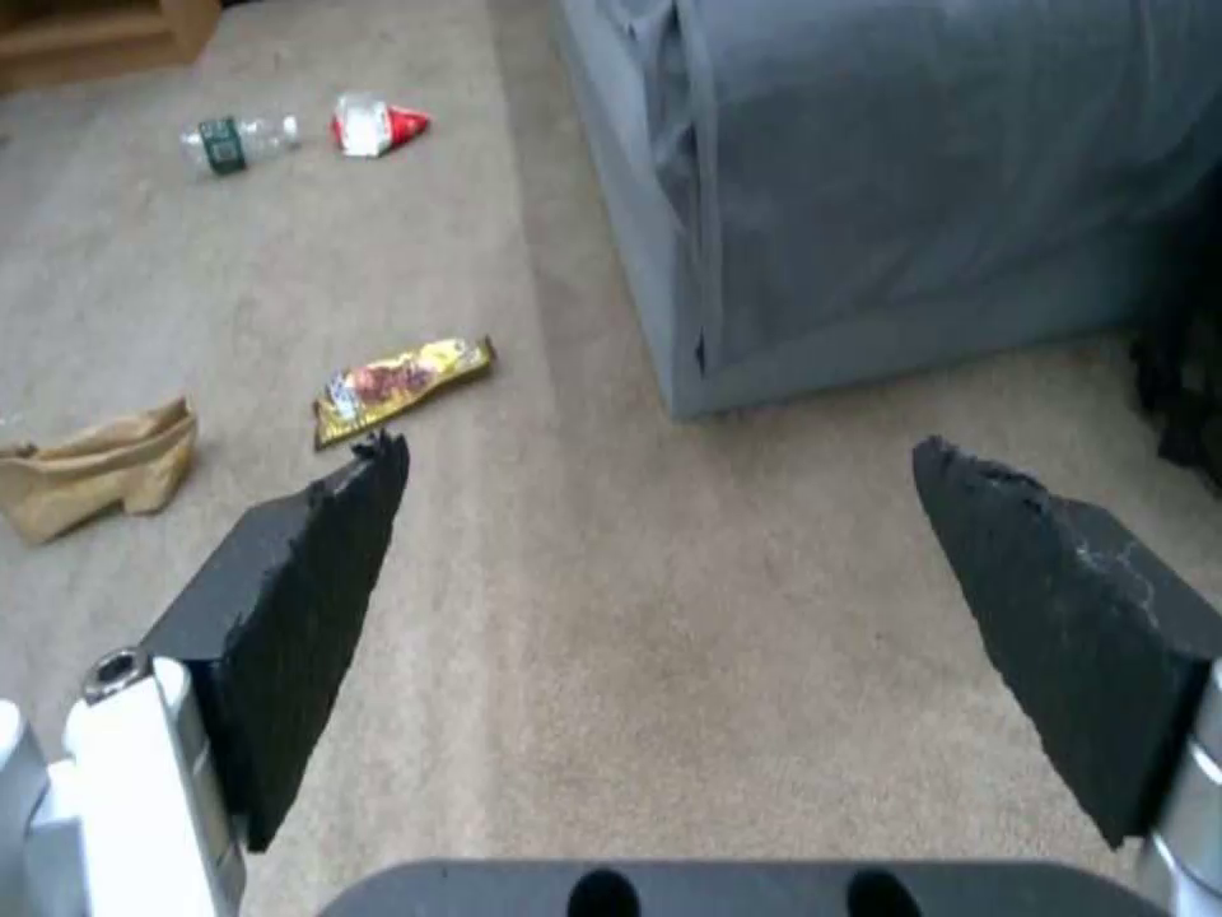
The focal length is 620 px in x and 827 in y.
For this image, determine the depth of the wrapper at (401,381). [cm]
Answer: 69.0 cm.
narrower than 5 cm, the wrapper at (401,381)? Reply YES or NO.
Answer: NO.
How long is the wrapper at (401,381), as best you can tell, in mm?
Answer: 198 mm.
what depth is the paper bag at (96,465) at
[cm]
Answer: 60.5 cm.
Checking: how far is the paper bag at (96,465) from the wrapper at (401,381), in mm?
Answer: 294 mm.
